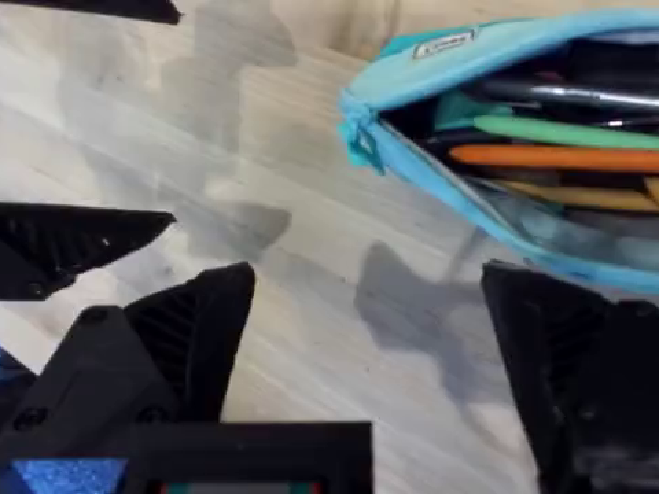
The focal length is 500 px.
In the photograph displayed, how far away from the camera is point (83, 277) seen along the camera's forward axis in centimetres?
45.4

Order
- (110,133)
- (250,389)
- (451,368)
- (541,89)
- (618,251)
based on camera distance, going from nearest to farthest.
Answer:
(618,251)
(541,89)
(451,368)
(250,389)
(110,133)

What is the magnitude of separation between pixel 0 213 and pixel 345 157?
0.625 ft

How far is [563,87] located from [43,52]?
436 mm

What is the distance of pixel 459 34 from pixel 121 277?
0.329 meters

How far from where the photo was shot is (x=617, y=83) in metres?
0.229

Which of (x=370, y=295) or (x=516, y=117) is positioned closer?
(x=516, y=117)

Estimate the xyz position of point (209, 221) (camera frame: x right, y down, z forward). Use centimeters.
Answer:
(-9.0, -1.9, 38.7)

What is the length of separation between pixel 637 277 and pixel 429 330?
13.7 cm

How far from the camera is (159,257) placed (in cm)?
41.2

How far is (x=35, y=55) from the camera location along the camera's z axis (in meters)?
0.460

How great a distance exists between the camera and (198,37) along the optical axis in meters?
0.379

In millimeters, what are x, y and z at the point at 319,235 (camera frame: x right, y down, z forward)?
(-7, -8, 345)

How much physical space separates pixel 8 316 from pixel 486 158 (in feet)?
1.555

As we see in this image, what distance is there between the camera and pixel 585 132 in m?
0.229

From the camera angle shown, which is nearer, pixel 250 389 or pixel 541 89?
pixel 541 89

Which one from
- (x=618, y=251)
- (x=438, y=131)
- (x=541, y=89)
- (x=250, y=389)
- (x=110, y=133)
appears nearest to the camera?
(x=618, y=251)

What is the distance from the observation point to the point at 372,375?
0.335 m

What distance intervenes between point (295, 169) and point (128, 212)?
129 mm

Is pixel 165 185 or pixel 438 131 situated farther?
pixel 165 185

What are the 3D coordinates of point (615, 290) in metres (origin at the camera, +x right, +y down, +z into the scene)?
(0.155, 0.024, 0.262)

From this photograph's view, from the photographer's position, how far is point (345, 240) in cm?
33.7

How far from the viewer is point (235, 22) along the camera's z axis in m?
0.363
